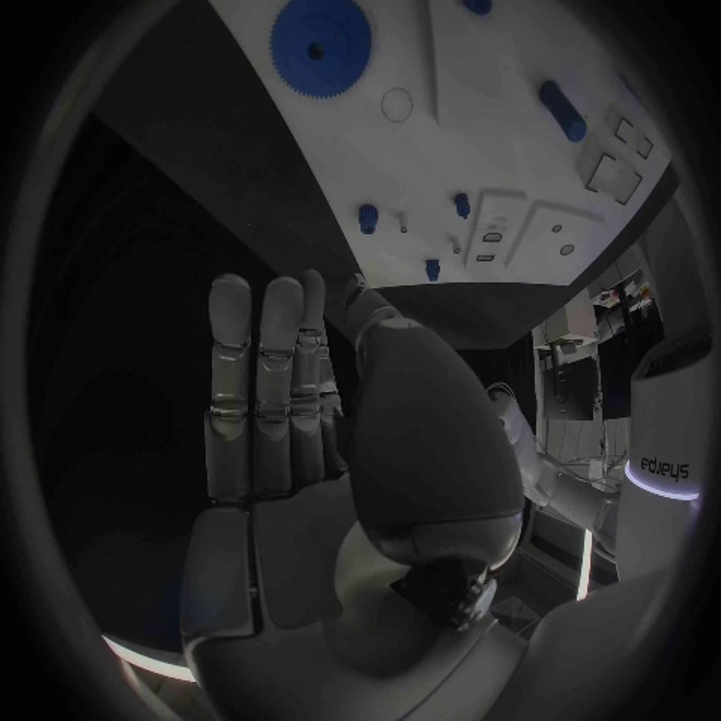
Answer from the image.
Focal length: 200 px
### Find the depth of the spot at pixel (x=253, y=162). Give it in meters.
Its depth is about 0.140 meters.

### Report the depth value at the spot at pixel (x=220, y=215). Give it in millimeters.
Somewhere near 193 millimeters.

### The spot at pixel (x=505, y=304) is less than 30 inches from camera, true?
Yes.

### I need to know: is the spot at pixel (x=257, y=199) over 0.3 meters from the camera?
No.

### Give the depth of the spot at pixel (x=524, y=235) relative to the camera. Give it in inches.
It's about 6.8 inches away.

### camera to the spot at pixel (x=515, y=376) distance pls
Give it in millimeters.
That's 1230 millimeters.

